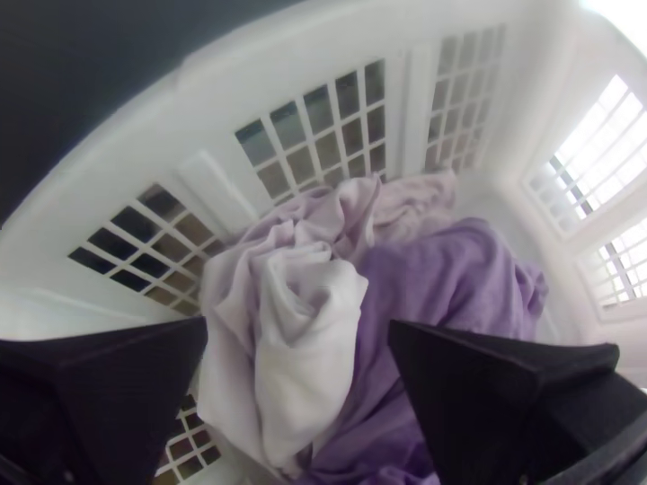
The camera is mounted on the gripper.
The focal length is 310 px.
The camera is separated from the point at column 444, row 453 by 70 mm.
The estimated depth of the point at column 447, row 357 from the camera is 74 mm.
From the look of it, the point at column 449, row 414 is 70 mm from the camera.
From the look of it, the point at column 139, row 353 is 61 mm from the camera.
